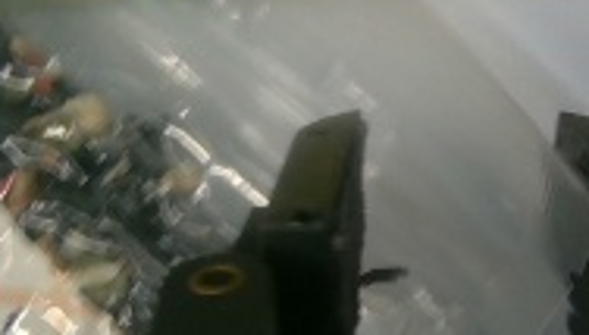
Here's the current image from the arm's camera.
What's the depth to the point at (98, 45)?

Roughly 16.9 centimeters from the viewpoint.

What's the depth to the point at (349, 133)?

Roughly 9.8 centimeters from the viewpoint.

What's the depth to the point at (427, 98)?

Roughly 13.7 centimeters from the viewpoint.

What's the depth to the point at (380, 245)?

Roughly 13.2 centimeters from the viewpoint.

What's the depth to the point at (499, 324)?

Roughly 12.0 centimeters from the viewpoint.

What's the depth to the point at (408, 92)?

Roughly 13.9 centimeters from the viewpoint.

